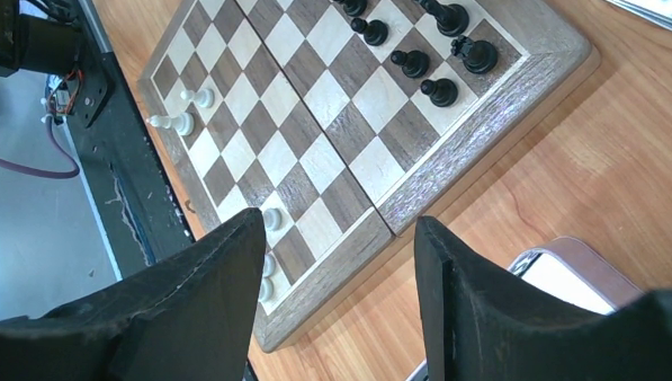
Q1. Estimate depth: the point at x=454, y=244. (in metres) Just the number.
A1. 0.115

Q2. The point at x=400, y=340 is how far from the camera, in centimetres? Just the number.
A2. 30.9

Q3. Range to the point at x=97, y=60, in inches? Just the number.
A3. 21.9

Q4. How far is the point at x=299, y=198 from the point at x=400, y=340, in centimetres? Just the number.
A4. 11.2

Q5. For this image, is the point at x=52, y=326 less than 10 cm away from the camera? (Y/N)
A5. Y

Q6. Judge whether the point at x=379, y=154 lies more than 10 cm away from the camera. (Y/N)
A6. Y

